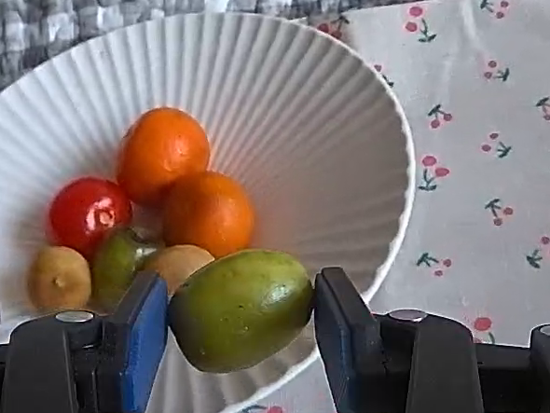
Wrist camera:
the green fruit at <244, 305> physical width (inches) ... 1.1
the red tomato at <89, 208> depth (from camera) (inches) ... 10.7
the green fruit at <244, 305> depth (from camera) (inches) ... 5.1
